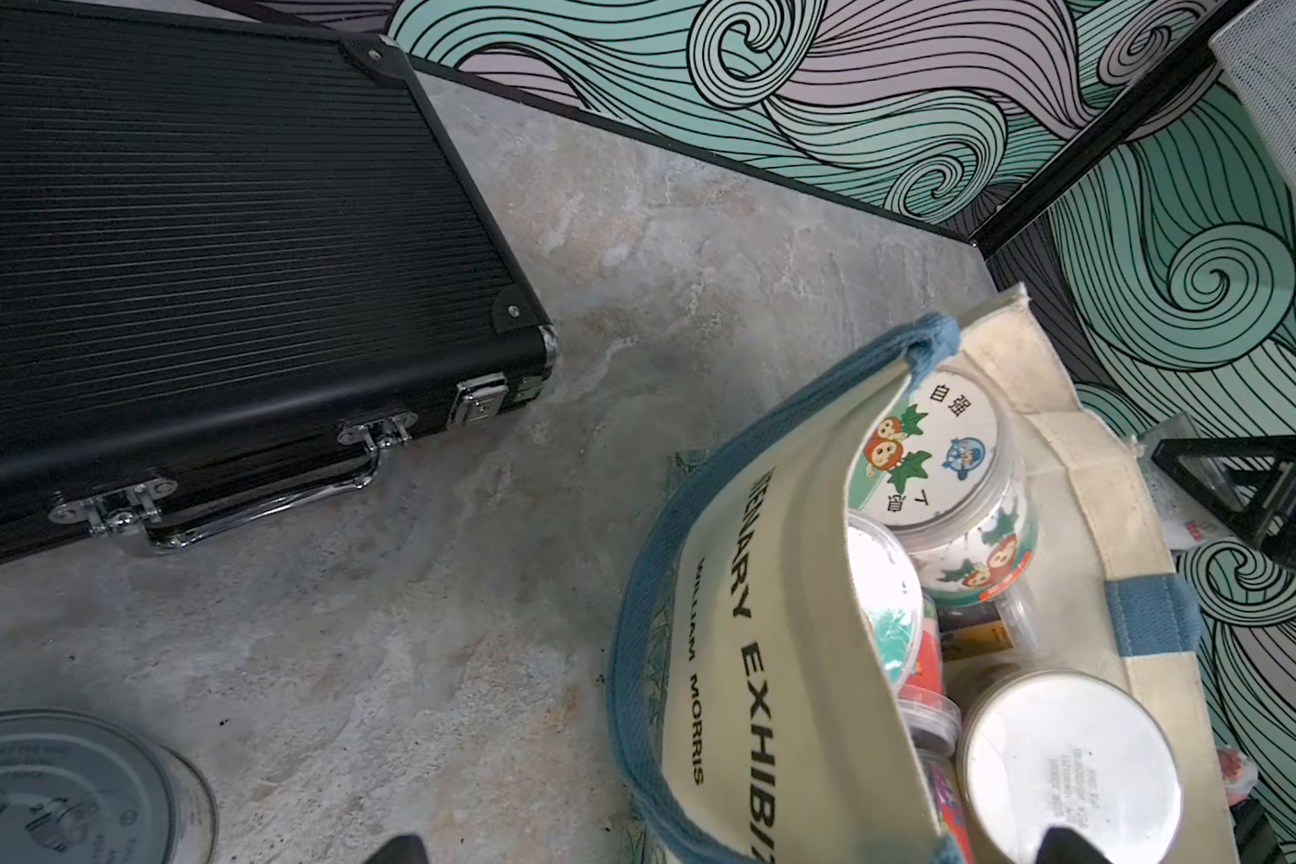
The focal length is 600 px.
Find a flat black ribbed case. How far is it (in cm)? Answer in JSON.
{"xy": [160, 238], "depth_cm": 24.8}
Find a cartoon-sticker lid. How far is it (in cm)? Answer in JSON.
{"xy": [939, 452], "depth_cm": 26.4}
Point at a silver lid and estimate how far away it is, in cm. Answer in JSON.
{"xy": [1068, 778], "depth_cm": 26.2}
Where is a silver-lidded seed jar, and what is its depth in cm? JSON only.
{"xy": [21, 863], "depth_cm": 15.8}
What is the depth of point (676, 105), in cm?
56.3
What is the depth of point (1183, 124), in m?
0.677
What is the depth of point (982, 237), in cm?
85.2
